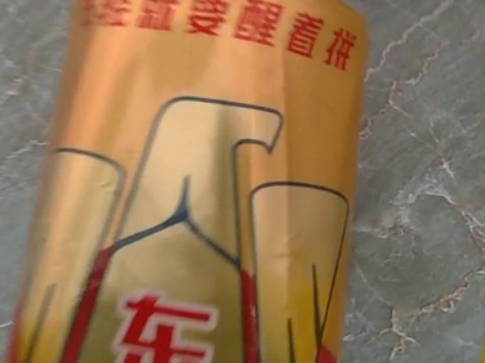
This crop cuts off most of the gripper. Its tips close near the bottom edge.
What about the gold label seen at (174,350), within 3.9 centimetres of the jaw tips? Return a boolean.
true
